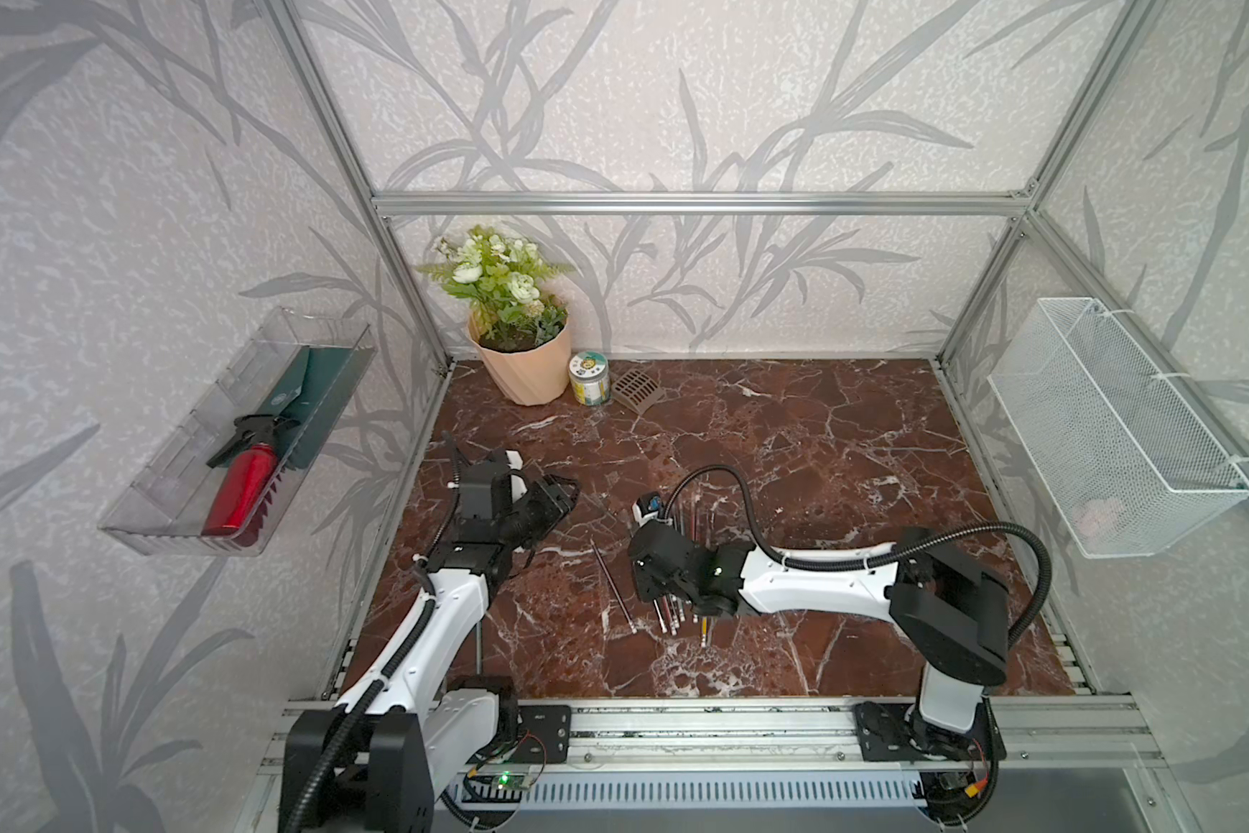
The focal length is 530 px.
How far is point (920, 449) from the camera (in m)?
1.073
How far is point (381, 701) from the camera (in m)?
0.430
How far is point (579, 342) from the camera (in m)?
1.241
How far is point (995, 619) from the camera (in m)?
0.477
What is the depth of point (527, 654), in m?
0.826
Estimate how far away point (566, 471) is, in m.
1.043
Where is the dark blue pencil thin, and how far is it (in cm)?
(630, 625), 84.8 cm
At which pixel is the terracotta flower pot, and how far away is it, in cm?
(531, 377), 104.7 cm
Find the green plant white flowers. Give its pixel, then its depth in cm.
(508, 310), 100.1 cm
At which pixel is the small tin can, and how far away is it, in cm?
(589, 370), 109.4 cm
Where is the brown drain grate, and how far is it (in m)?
(634, 388), 1.147 m
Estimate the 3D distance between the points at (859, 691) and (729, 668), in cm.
19.5
